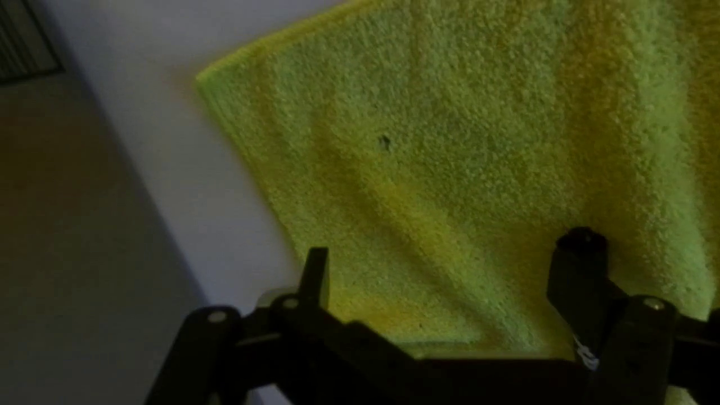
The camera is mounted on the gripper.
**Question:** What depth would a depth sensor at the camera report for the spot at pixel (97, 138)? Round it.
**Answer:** 23 cm

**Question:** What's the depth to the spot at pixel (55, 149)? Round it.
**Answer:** 21 cm

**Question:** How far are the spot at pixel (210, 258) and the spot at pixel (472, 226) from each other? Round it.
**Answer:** 16 cm

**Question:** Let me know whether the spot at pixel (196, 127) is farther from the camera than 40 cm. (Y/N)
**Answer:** N

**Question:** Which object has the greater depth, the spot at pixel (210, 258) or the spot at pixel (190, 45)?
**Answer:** the spot at pixel (210, 258)

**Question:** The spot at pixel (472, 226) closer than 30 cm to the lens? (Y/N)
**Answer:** Y

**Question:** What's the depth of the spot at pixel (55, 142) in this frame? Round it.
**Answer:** 21 cm

